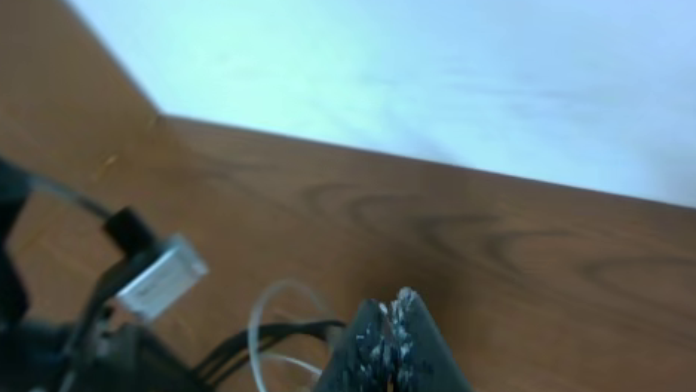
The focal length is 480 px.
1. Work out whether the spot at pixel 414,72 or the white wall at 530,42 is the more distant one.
the spot at pixel 414,72
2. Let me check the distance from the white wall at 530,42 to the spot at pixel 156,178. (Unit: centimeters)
Best guess: 72.0 cm.
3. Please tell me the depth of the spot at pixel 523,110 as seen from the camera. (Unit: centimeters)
51.5 cm or so.
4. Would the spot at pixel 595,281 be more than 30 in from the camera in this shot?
No
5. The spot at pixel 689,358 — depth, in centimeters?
About 41.3 cm from the camera.
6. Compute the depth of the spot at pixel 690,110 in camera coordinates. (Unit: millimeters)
407 mm or so.
